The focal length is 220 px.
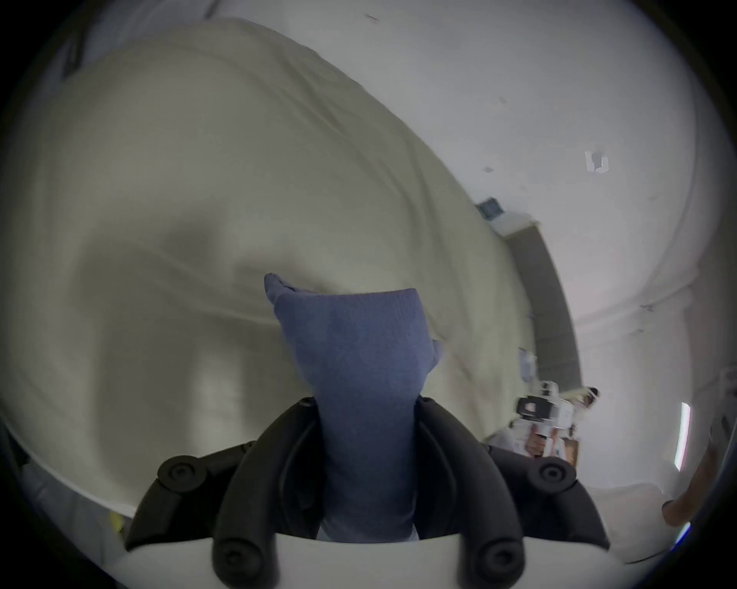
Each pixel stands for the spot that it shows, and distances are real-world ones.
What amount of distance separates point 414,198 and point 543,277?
1.291 meters

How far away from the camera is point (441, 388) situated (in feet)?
0.949

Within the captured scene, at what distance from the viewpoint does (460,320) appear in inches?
15.18

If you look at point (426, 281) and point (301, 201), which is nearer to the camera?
point (301, 201)

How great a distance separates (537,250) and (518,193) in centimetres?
44.4

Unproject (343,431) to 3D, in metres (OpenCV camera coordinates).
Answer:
(-0.010, 0.056, 0.078)

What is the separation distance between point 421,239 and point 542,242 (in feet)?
4.790

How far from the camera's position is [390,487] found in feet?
0.220

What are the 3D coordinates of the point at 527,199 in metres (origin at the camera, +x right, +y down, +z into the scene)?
(1.018, -0.613, 1.069)

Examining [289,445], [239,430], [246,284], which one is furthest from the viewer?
[246,284]

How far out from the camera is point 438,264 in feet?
1.280

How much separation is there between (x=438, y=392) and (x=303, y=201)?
1.006 feet

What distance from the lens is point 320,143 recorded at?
27.3cm

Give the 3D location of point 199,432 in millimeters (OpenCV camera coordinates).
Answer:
(-121, 98, 104)

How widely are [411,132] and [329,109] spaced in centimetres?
42.4

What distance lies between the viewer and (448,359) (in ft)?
1.050

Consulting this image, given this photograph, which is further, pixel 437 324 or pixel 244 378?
pixel 437 324

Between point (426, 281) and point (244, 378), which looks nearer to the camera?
point (244, 378)

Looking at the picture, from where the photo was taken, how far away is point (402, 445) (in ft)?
0.248

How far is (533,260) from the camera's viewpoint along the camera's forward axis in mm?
1210

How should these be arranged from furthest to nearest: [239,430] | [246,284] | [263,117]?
1. [263,117]
2. [246,284]
3. [239,430]

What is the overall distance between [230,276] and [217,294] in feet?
0.061

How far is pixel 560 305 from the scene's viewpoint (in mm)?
1022
